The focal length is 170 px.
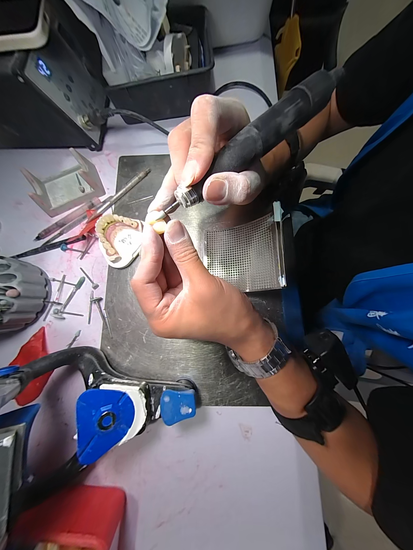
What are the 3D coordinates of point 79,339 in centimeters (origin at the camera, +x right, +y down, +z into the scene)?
(-18.6, 9.5, 25.4)

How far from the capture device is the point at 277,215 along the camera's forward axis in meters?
0.20

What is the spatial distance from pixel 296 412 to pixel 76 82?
522 millimetres

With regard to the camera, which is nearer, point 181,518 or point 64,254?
point 181,518

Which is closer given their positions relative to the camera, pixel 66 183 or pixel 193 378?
pixel 193 378

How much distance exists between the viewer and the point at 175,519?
21.0cm

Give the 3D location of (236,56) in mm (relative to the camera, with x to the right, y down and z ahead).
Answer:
(59, -437, 346)

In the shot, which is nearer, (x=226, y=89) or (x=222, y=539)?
(x=222, y=539)

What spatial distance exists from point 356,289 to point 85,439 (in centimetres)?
35.2

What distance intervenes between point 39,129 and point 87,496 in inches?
19.95

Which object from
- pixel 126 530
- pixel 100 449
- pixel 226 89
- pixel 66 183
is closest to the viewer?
pixel 100 449

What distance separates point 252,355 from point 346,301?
7.89 inches

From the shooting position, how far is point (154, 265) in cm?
13.0

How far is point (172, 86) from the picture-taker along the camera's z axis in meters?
0.27

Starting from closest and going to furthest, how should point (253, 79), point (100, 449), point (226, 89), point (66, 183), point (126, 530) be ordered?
point (100, 449), point (126, 530), point (66, 183), point (226, 89), point (253, 79)

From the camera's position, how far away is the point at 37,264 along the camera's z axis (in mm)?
276

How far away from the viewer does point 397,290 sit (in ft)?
0.55

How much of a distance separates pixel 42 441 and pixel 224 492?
0.25m

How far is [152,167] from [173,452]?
42.9 centimetres

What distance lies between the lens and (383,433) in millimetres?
199

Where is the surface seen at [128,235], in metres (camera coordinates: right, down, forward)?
(-0.122, -0.062, 0.270)

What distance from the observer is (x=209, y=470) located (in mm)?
219

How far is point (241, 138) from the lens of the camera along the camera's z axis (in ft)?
0.41
